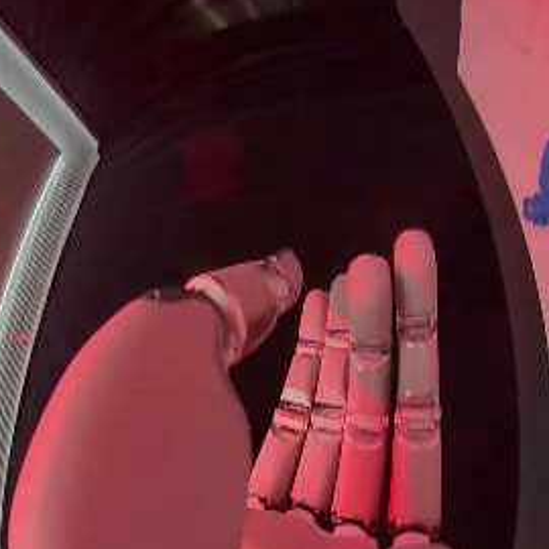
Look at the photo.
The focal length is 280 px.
1. how far away is the spot at (31,153) from the spot at (68,192)
In cm, please.
41 cm
2. From this vantage point, how far off is the spot at (45,169)? In cm, please.
154 cm
3. Along the viewing direction, how far away is the spot at (31,153)? In cm, please.
143 cm
4. Find the distance between the spot at (57,192) and the spot at (41,175). In cm, please.
21 cm
5. Estimate the true distance between the spot at (43,171) and the spot at (43,141). In cm, please.
21 cm
6. How far into the scene is the spot at (41,175), counting from the camera? In cm, please.
150 cm
